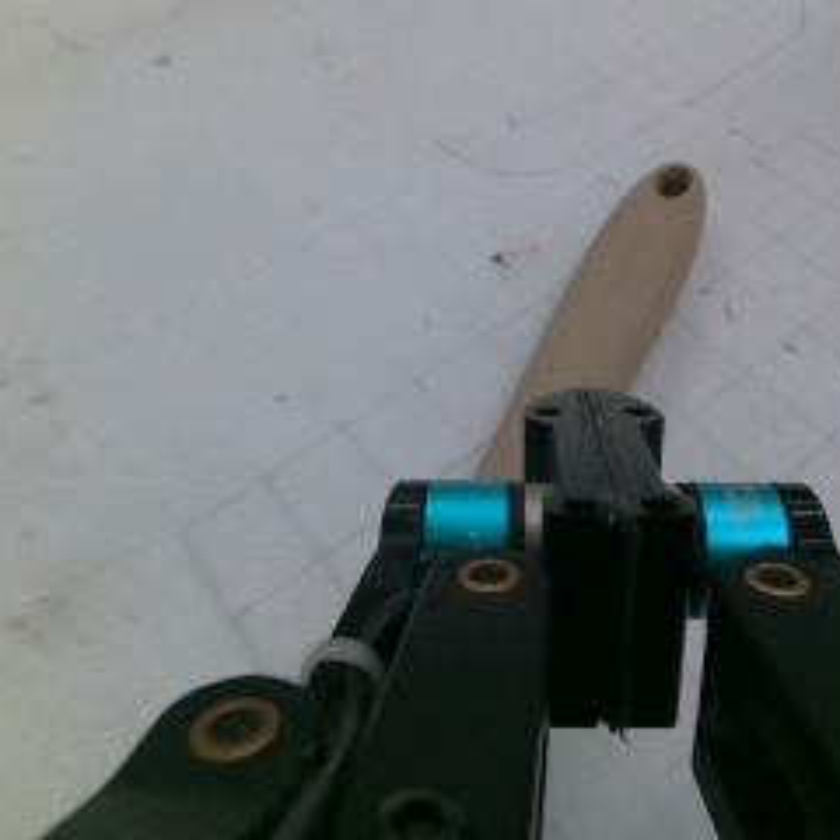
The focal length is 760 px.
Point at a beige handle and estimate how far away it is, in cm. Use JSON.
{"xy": [617, 302], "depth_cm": 17.1}
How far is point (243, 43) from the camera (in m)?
0.26
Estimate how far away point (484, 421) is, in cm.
16.9
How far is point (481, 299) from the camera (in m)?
0.19
